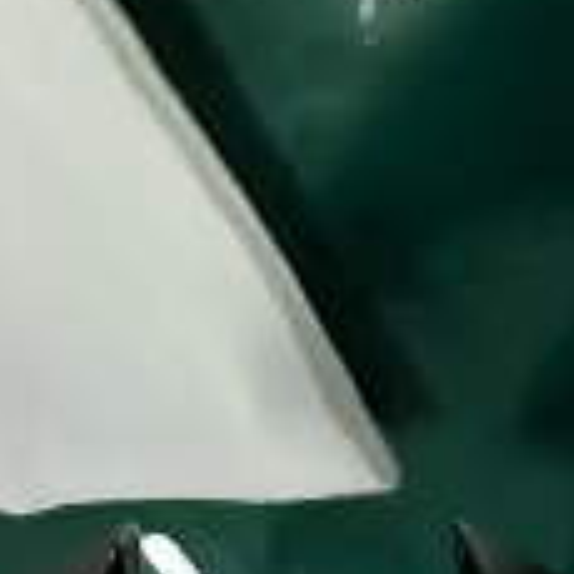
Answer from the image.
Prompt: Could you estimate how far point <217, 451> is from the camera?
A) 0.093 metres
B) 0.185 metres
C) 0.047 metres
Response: B)

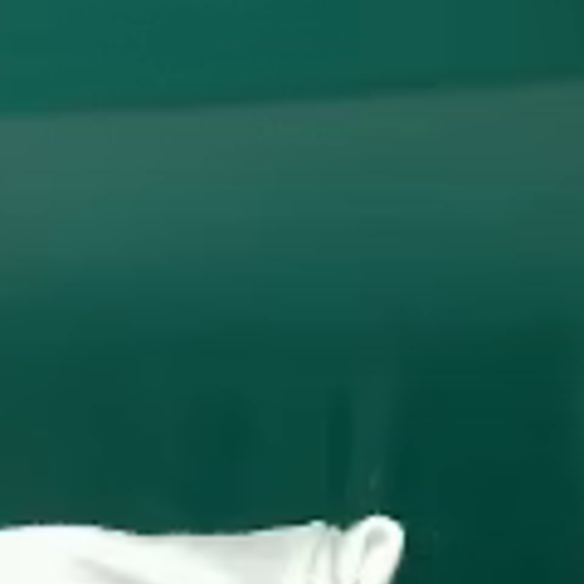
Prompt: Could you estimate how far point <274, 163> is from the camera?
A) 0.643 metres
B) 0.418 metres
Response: A)

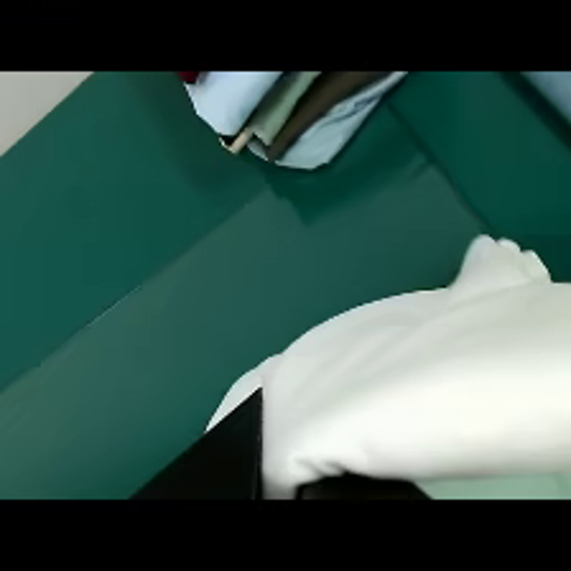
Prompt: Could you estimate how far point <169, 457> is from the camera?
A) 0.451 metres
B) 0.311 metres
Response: A)

